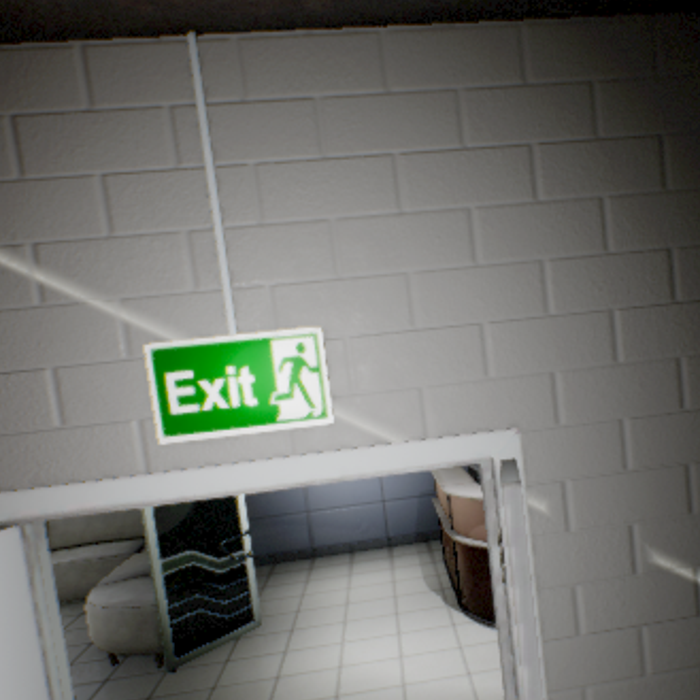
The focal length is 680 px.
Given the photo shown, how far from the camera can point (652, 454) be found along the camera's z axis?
1.96 metres

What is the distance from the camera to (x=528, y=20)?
6.59 ft

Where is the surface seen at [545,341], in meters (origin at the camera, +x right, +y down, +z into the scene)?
(0.59, -0.02, 1.98)

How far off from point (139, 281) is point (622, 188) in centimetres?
141

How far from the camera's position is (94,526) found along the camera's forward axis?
8.81m

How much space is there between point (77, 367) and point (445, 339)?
1.02 metres

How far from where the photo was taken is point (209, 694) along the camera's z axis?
5.37 meters

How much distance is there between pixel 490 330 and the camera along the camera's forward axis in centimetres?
199

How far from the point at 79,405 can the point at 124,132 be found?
749 mm

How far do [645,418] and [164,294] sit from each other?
145cm

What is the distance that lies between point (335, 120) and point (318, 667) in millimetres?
4788

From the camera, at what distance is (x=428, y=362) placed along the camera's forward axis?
199cm

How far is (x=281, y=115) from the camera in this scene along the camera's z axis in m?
2.03

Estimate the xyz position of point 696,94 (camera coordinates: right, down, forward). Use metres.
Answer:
(1.05, -0.77, 1.98)

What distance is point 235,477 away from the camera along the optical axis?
199 centimetres

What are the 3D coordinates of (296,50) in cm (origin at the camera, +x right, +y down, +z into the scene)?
(-12, -82, 203)

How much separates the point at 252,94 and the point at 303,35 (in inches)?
8.6

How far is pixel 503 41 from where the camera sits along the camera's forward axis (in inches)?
79.1
